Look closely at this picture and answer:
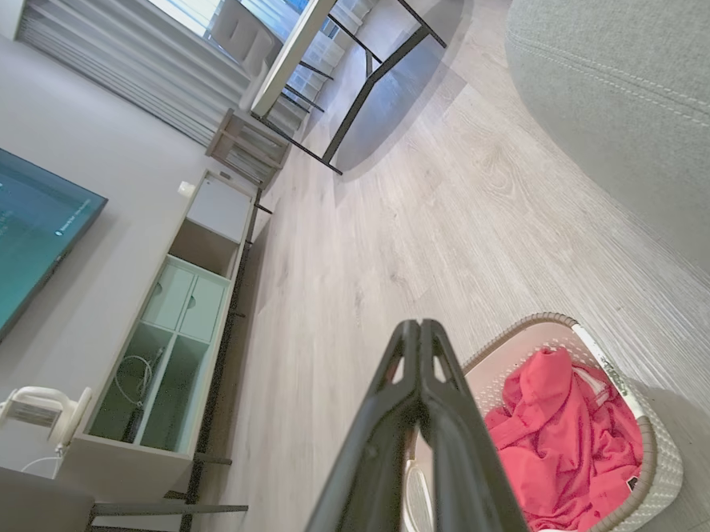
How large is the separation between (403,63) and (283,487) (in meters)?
1.852

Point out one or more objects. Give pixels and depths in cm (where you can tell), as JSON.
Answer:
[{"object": "basket", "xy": [654, 452], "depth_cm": 28.3}, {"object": "low TV cabinet", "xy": [177, 341], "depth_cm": 184.4}, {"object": "black-legged table", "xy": [354, 69]}]

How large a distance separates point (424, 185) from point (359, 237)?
13.68 inches

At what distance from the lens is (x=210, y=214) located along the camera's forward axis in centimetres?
255.3

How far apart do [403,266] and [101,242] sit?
2309mm

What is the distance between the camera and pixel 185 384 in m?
1.930

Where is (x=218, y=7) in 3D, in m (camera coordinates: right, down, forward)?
(-1.106, -2.132, 3.435)

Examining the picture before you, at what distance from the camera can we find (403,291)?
1013 mm

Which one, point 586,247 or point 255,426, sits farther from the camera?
point 255,426

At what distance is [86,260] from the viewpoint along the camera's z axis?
2.514m

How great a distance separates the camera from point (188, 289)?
6.660 feet

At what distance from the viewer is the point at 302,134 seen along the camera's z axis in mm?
3514

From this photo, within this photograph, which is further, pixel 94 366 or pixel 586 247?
pixel 94 366

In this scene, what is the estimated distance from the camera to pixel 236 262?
7.842 feet

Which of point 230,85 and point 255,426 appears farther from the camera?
point 230,85

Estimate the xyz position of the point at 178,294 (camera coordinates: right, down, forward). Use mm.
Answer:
(-801, 135, 1975)

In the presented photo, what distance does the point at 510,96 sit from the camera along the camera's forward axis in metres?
0.972

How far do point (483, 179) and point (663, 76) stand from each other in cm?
72.7
